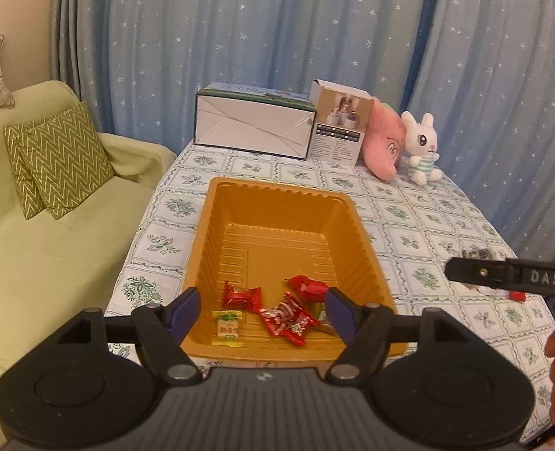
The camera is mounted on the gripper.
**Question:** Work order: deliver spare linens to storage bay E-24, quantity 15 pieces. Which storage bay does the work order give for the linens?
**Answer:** Bay E-24

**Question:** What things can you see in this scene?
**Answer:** There is an orange tray holding small wrapped packets, two boxes and two plush toys on a patterned table, a green sofa with a cushion, curtains, and black gripper parts.

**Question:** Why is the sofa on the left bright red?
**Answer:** The sofa isn't red; it is a pale yellowish green.

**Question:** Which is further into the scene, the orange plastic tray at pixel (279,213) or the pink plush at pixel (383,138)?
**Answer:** pink plush

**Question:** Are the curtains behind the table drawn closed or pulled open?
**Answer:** Drawn closed

